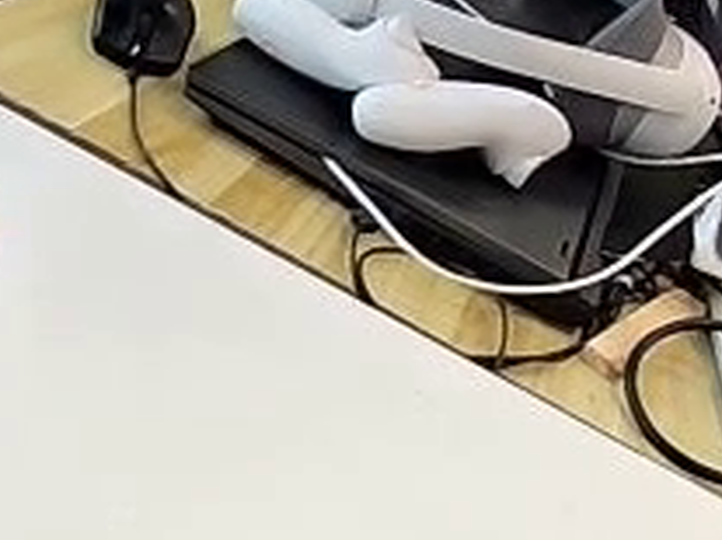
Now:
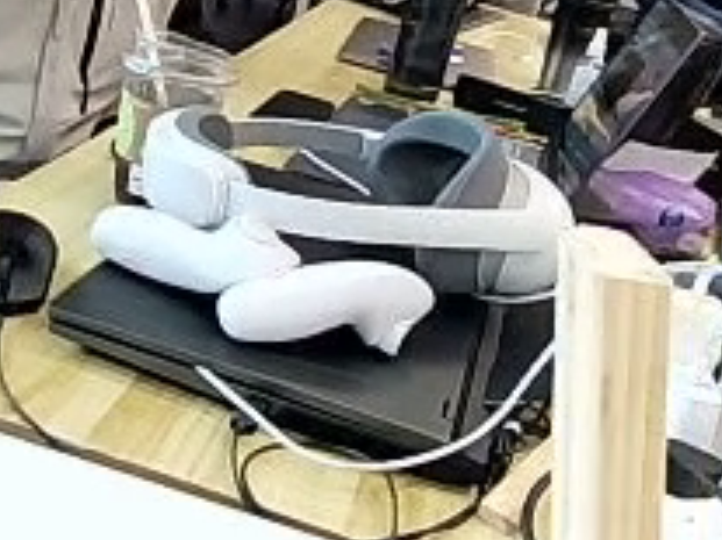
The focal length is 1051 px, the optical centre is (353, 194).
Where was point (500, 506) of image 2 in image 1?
[605, 351]
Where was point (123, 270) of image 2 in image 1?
[260, 51]
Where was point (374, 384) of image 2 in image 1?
[496, 211]
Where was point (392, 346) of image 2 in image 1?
[518, 179]
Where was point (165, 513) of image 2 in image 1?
[282, 289]
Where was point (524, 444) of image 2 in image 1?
[634, 299]
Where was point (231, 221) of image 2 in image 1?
[378, 22]
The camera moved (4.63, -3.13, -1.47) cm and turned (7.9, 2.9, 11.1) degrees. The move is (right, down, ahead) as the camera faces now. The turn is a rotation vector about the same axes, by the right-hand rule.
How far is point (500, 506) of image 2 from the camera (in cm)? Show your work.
Match in image 1: (605, 351)
Lens distortion: small
With the camera's turn undone = (605, 351) rotated by (-7.9, -2.9, -11.1) degrees = (596, 452)
Shift in x = 596 − 500 = 96 px
Pixels from centre = 596 − 353 = 243 px
Depth = (focal length × move right − pixels from centre × move ahead) / shift = (1051 × 4.63 − 243 × (-1.47)) / 96 = (4866.13 − (-357.21)) / 96 = 5223.34 / 96 = 54.4 cm
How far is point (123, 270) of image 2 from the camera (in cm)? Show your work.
Match in image 1: (260, 51)
Lens distortion: small
With the camera's turn undone = (260, 51) rotated by (-7.9, -2.9, -11.1) degrees = (195, 221)
Shift in x = 195 − 123 = 72 px
Pixels from centre = 195 − 353 = -158 px
Depth = (focal length × move right − pixels from centre × move ahead) / shift = (1051 × 4.63 − (-158) × (-1.47)) / 72 = (4866.13 − 232.26) / 72 = 4633.87 / 72 = 64.4 cm
